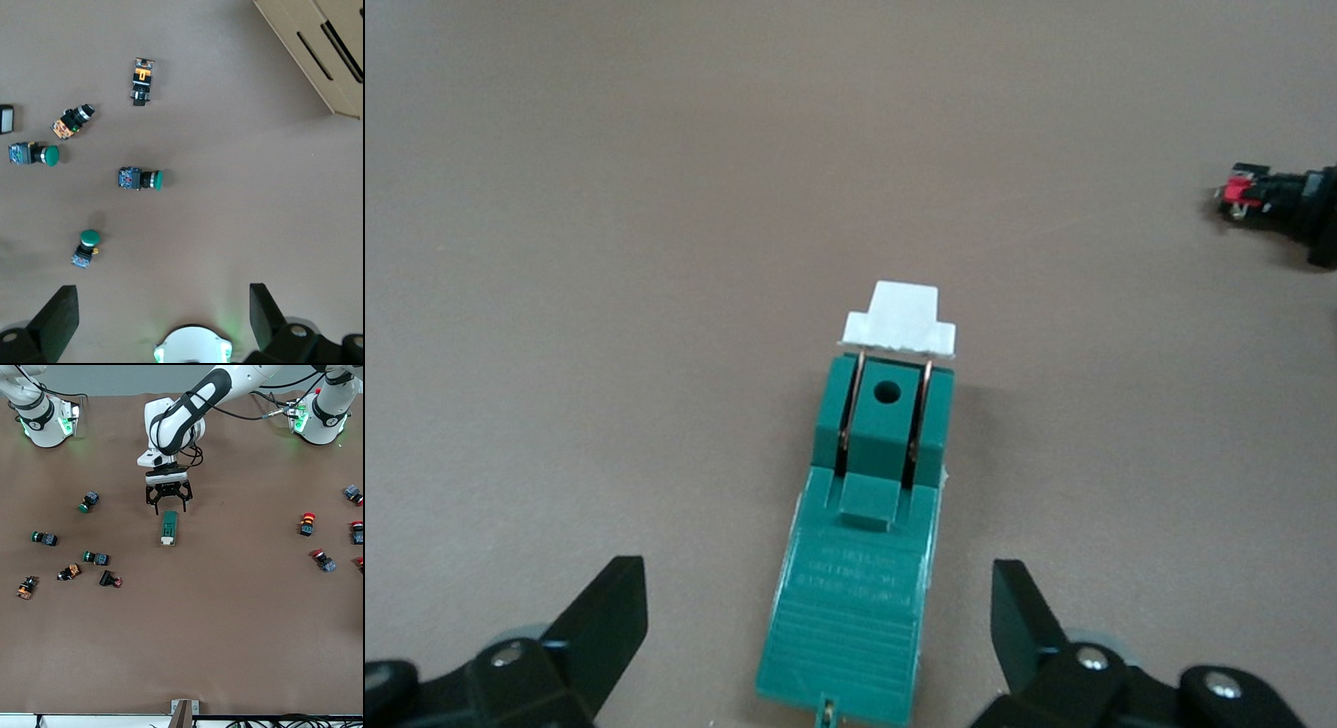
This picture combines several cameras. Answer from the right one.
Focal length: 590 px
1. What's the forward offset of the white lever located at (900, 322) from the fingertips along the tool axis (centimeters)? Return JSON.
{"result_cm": 4.4}
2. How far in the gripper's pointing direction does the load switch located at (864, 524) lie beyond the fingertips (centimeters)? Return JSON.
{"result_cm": 1.7}
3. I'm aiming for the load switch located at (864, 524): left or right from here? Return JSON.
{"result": "right"}
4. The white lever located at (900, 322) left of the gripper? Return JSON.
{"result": false}
